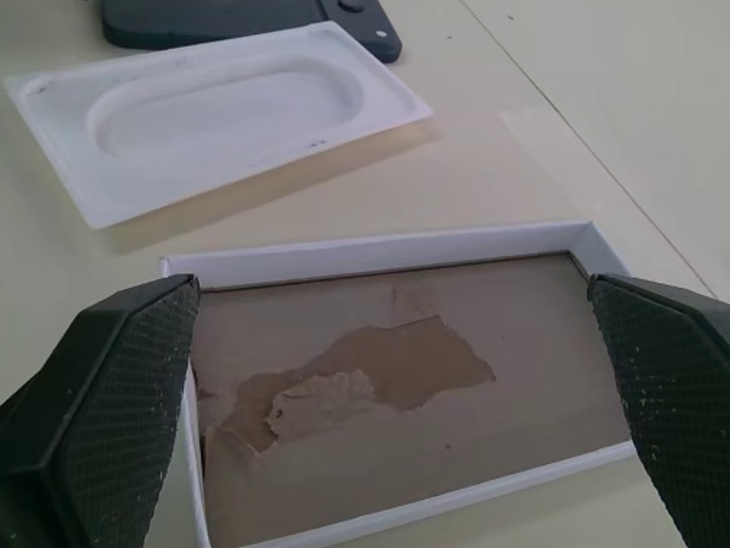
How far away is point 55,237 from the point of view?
202 millimetres

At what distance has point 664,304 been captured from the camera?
8.1 centimetres

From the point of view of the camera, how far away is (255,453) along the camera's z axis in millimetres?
173

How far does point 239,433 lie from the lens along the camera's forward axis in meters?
0.18

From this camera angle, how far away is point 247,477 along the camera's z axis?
6.59 inches

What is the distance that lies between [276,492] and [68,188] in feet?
0.45

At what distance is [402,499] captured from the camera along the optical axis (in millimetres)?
174

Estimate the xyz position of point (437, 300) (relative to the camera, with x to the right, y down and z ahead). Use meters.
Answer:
(0.028, 0.010, 0.228)

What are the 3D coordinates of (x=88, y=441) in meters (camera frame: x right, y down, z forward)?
(-0.030, 0.018, 0.061)

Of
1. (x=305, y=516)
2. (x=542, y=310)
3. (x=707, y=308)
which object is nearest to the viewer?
(x=707, y=308)

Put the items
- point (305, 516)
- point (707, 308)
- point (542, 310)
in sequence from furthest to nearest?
1. point (542, 310)
2. point (305, 516)
3. point (707, 308)

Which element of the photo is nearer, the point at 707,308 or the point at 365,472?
the point at 707,308

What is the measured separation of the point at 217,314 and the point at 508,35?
1.021ft

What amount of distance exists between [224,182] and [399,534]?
0.15 m

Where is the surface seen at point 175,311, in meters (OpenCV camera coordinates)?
(-0.030, 0.006, 0.088)

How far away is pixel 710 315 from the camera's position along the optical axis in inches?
2.92

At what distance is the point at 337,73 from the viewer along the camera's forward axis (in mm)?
310

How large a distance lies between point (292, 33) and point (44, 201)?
6.61 inches

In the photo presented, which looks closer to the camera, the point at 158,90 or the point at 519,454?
the point at 519,454

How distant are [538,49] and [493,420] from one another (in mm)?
296

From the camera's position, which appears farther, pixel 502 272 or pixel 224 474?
pixel 502 272

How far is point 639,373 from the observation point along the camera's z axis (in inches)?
3.45

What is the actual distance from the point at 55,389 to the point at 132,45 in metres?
0.27
